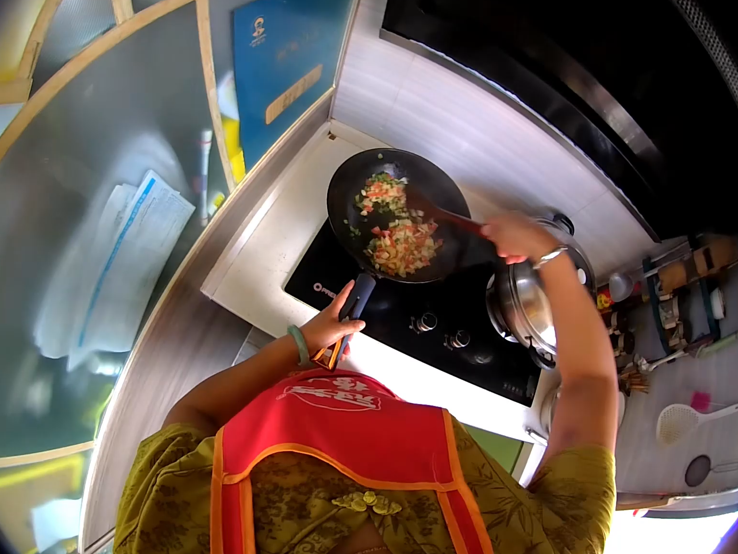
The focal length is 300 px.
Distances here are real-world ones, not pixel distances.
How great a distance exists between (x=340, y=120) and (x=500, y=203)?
56.4cm

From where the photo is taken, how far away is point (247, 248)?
66.3 centimetres

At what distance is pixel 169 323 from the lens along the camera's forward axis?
0.47 metres

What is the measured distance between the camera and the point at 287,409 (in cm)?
23.1

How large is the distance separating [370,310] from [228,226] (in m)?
0.55

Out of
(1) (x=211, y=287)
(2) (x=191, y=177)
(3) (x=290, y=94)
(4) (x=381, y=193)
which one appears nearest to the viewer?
(2) (x=191, y=177)

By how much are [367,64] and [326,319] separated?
0.61 meters

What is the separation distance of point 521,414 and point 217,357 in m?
0.98

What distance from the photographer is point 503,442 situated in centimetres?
91.8

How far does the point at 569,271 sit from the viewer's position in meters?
0.31

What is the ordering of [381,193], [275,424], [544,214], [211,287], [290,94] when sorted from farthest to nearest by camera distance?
[544,214] → [381,193] → [211,287] → [290,94] → [275,424]

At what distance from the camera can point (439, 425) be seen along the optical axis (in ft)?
0.87

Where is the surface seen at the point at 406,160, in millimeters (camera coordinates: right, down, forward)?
(96, -293, 701)

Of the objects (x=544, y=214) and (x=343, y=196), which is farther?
(x=544, y=214)

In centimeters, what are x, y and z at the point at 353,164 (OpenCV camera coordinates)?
(-3.5, -25.0, 62.4)

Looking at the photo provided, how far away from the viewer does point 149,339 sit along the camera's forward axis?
41.5 cm

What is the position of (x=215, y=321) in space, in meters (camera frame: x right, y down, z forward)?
(-0.428, 0.129, 0.741)

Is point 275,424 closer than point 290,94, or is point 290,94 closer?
point 275,424

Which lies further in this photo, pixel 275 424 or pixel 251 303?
pixel 251 303

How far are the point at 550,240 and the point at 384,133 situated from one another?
2.074 feet

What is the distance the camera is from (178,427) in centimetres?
23.4

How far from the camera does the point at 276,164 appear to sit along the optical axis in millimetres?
633

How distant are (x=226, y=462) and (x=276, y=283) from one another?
51.2cm
